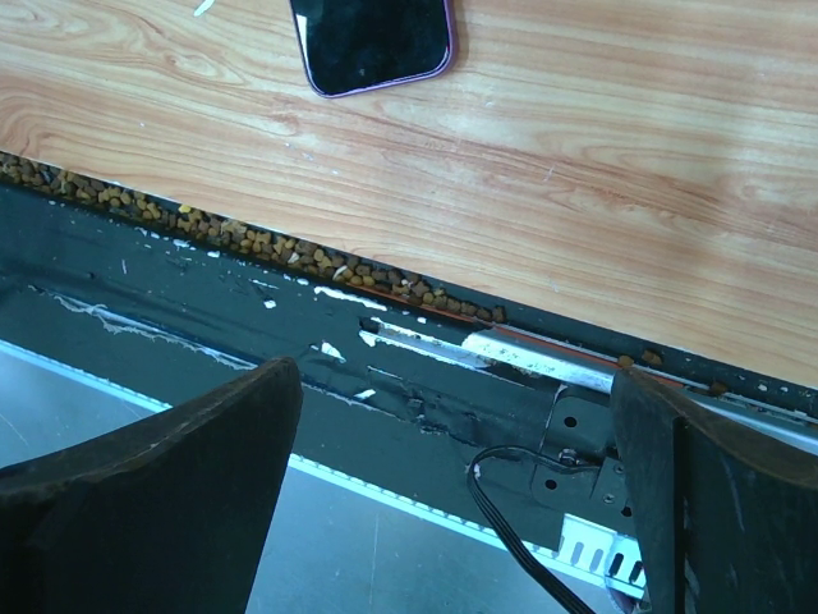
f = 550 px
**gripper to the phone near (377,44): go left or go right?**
Left, I think.

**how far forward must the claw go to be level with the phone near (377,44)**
The phone near (377,44): 149 mm.

